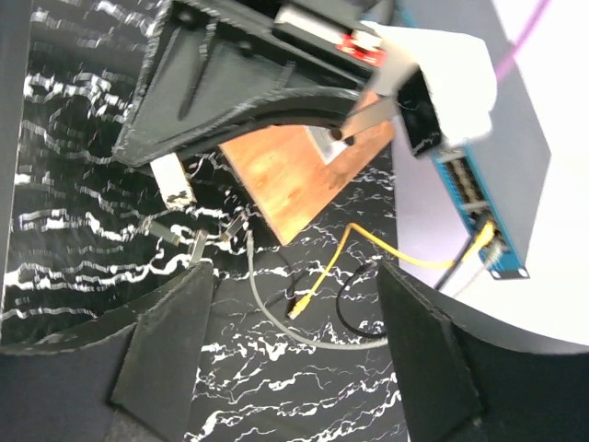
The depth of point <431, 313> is 9 centimetres.
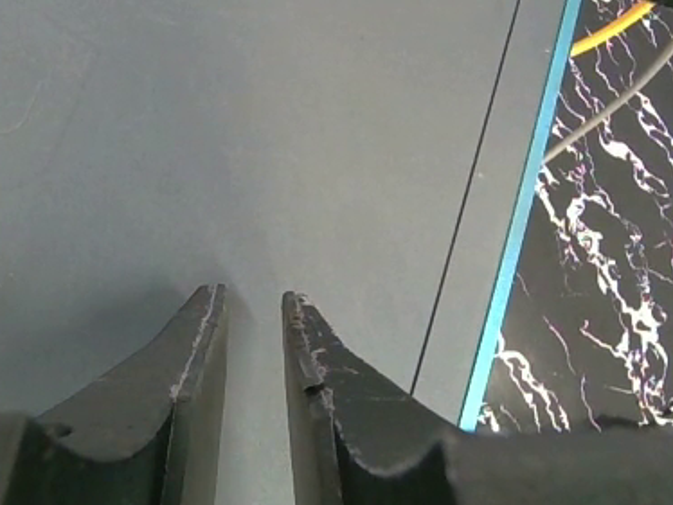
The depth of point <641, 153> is 67 centimetres.
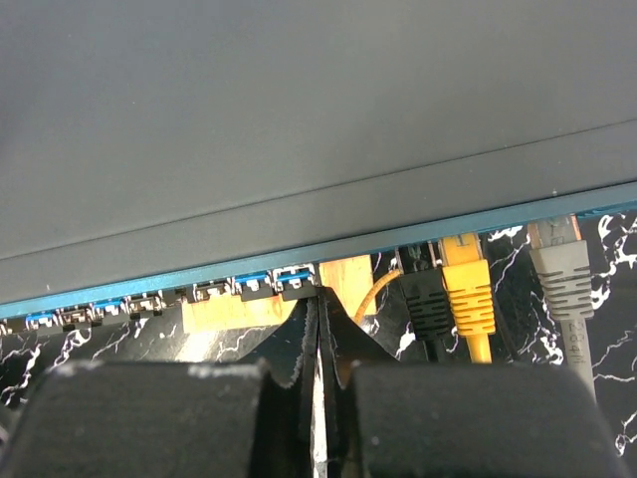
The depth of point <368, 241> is 12 centimetres.
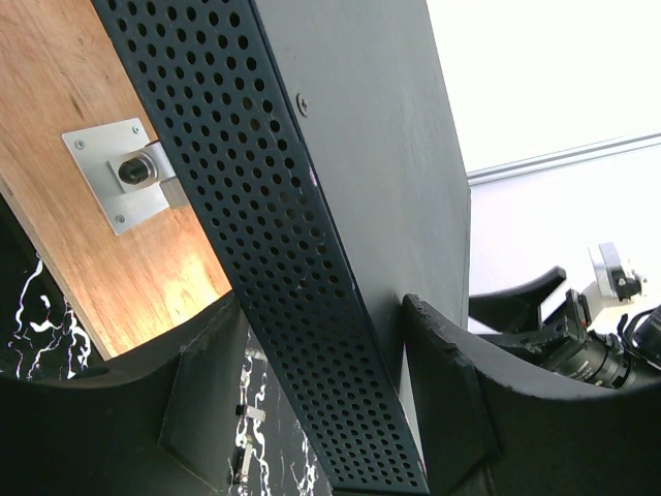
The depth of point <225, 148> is 10 centimetres.
